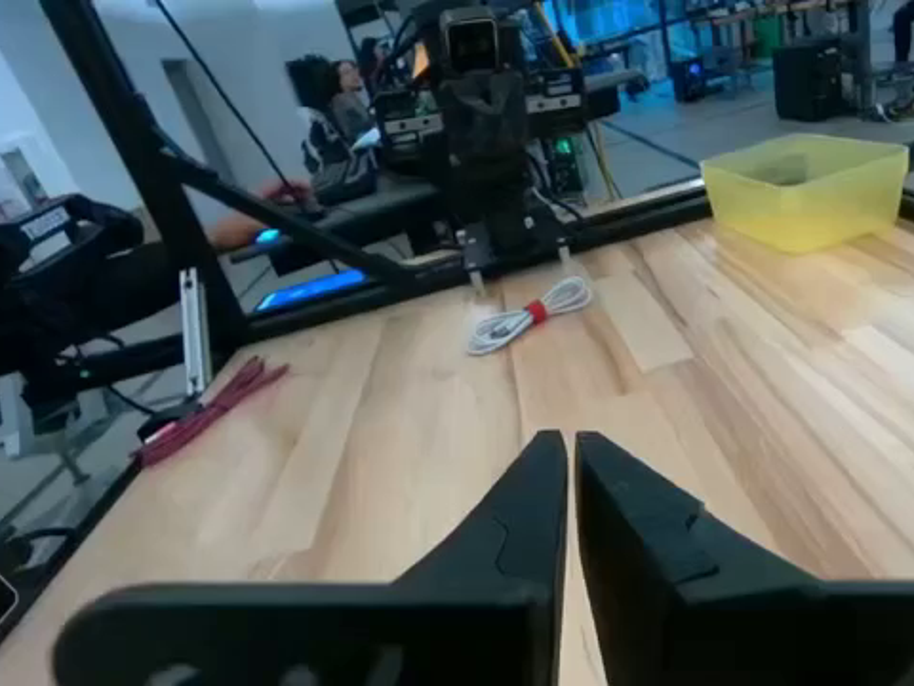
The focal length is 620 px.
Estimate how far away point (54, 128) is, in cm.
371.3
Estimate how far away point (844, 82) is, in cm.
412.2
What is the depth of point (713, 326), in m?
0.49
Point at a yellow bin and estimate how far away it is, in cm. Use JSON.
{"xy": [808, 187], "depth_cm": 53.7}
